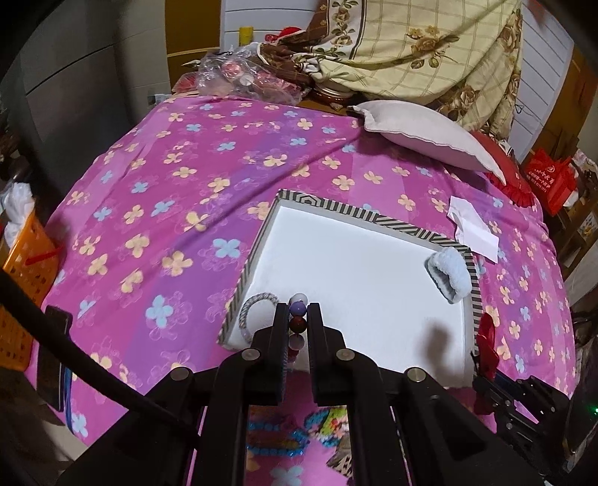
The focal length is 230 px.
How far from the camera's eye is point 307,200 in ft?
1.08

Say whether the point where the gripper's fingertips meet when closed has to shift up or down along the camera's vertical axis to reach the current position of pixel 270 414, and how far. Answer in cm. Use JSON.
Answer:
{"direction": "down", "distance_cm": 13.8}

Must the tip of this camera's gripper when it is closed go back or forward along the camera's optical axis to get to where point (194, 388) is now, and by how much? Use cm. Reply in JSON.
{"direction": "back", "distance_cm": 7.4}

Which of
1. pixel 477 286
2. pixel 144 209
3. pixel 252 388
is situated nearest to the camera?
pixel 252 388

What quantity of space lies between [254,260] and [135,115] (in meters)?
1.61

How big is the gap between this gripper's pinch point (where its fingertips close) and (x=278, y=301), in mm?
143

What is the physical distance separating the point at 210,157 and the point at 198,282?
27.4 centimetres

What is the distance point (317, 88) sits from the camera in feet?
2.21

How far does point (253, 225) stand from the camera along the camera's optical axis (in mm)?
329

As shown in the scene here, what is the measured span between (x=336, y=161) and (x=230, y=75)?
0.57 m

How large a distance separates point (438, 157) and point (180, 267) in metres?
0.60

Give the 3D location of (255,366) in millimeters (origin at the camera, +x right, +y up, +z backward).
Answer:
(-15, -38, -67)

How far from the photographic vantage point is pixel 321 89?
2.193ft

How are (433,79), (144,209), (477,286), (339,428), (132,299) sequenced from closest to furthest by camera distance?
(339,428)
(132,299)
(477,286)
(144,209)
(433,79)

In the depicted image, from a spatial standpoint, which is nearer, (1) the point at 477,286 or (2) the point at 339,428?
(2) the point at 339,428

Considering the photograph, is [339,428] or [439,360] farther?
[439,360]

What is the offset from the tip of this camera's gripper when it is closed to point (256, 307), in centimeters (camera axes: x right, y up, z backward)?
(-5.0, -3.2, -13.0)

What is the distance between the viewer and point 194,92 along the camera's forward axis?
0.61 metres

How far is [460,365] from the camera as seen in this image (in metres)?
0.24

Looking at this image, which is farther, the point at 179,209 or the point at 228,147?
the point at 228,147

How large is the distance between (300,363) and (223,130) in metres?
0.51

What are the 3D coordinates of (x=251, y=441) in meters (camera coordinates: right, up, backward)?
(-0.050, -0.197, -0.173)

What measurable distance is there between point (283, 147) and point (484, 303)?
498mm

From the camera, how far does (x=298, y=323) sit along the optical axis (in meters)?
0.12

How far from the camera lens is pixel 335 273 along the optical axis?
29.8 centimetres

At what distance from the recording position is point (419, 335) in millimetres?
261

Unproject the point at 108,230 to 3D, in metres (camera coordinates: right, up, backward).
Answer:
(-0.327, 0.036, -0.292)
